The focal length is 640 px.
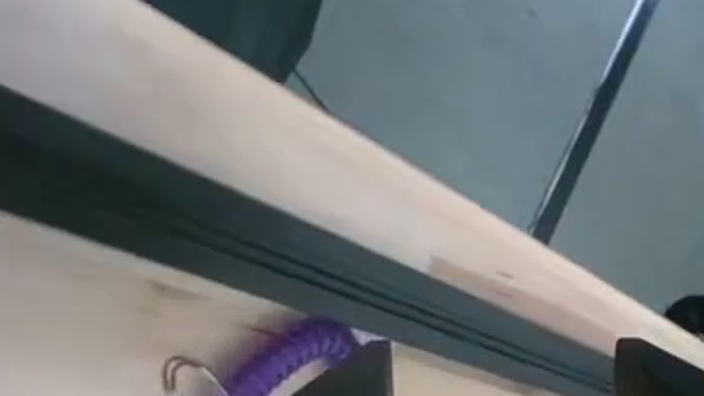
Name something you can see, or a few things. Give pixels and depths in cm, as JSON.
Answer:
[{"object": "black rail", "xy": [116, 189], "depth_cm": 12.7}]

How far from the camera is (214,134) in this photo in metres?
0.153

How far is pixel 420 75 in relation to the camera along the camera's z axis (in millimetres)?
1133

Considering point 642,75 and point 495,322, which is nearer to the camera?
point 495,322

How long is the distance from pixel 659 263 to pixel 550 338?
162.4 cm

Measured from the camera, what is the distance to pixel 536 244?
0.717 ft

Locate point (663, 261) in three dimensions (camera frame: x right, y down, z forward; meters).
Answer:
(0.857, 0.172, 1.634)

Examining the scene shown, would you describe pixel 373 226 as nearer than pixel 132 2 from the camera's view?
No

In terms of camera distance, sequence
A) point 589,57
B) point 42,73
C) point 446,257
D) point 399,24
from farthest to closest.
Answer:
point 589,57 → point 399,24 → point 446,257 → point 42,73

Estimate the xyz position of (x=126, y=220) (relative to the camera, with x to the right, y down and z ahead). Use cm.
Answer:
(-4.2, 0.5, 13.0)

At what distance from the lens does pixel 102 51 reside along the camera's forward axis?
13.9 cm

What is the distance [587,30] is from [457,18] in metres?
0.356

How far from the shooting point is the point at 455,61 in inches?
46.02

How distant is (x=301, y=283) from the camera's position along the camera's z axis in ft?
0.494

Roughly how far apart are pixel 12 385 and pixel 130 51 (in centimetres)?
7.3

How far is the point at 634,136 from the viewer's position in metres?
1.470

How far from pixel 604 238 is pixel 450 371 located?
1400 mm

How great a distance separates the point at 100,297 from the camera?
14.7cm
